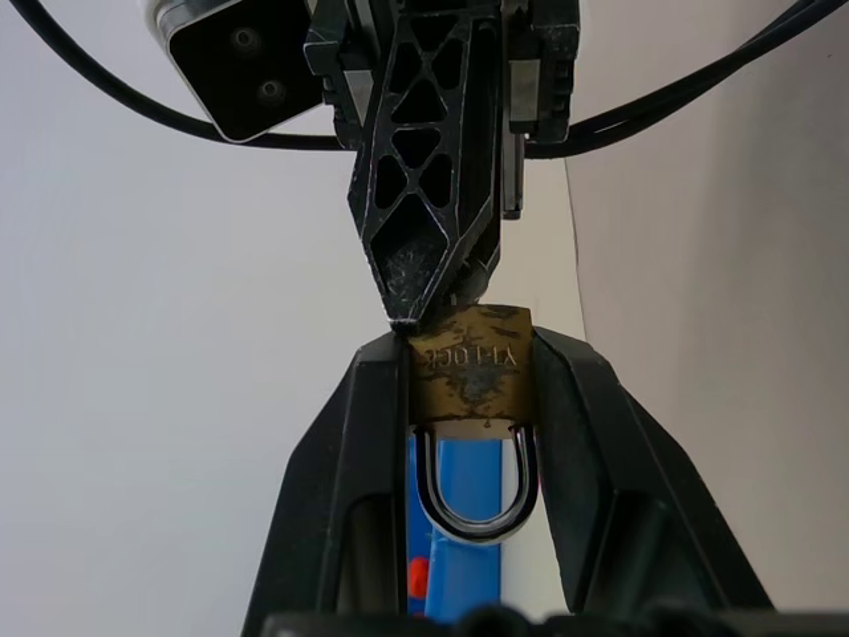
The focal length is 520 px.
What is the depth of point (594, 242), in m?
0.425
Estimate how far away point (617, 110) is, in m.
0.157
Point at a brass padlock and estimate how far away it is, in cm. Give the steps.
Position in the image: (472, 392)
Opposite edges: (469, 307), (477, 543)
Apparent size = sqrt((477 - 469)**2 + (543 - 307)**2) = 236 px
Actual size ~ 4.3 cm
Distance from the camera = focal length * actual size / apparent size = 520 * 4.3 / 236 = 9.5 cm
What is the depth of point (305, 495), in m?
0.061
